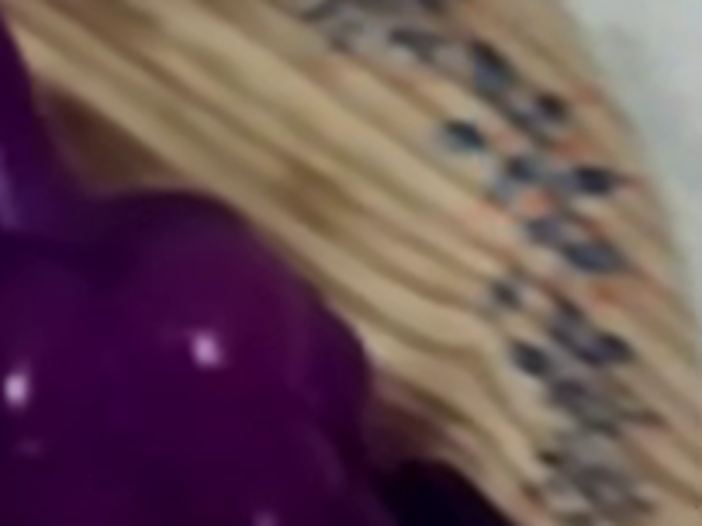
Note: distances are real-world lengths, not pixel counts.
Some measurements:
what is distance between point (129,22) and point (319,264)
about 4.1 centimeters

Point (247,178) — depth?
about 17.8 centimeters

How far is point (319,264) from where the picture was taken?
about 18.2 centimeters

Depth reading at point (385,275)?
about 18.4 centimeters

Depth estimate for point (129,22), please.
about 17.1 centimeters

